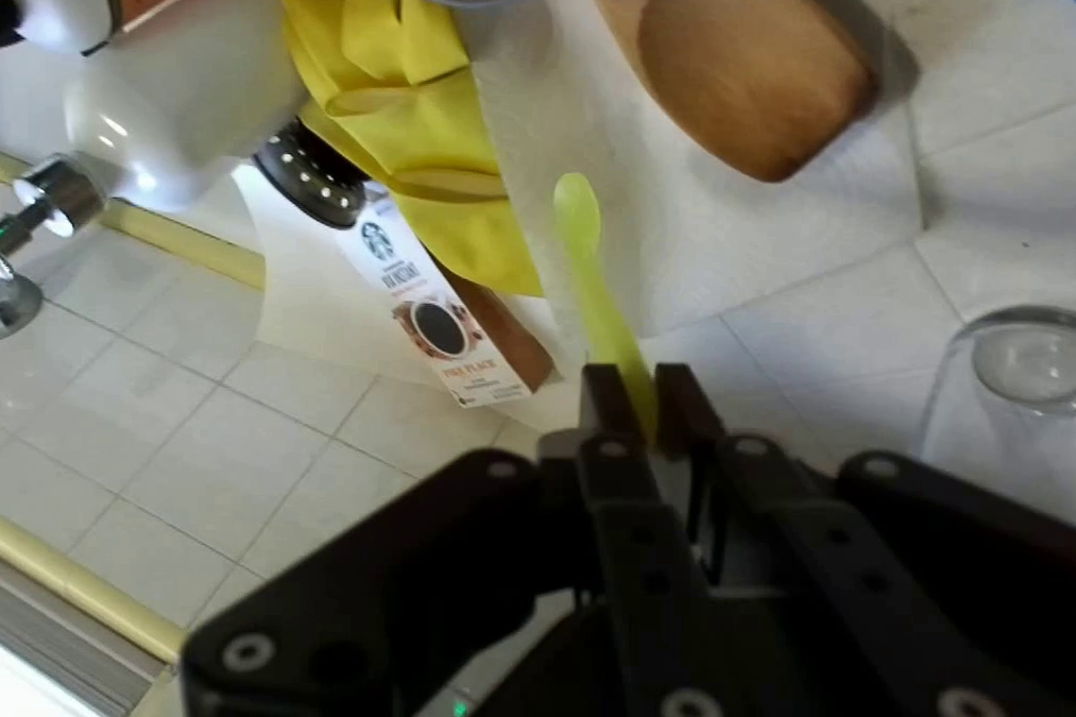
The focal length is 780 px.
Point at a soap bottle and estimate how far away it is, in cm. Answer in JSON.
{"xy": [186, 91], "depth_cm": 34.0}
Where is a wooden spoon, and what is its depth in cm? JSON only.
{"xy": [753, 70], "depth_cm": 28.7}
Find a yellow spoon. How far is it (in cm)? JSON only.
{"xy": [616, 352], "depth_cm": 17.8}
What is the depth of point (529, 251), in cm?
37.0
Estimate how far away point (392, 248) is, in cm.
50.0
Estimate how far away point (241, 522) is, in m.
0.532
